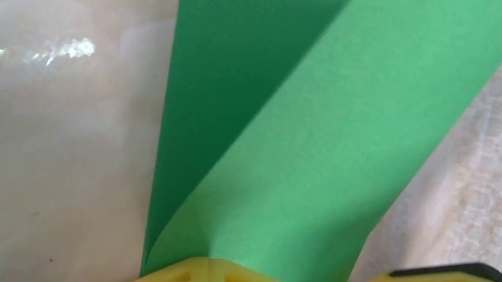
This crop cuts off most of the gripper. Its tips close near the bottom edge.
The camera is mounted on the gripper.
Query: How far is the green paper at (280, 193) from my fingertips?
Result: Looks like 29 millimeters.
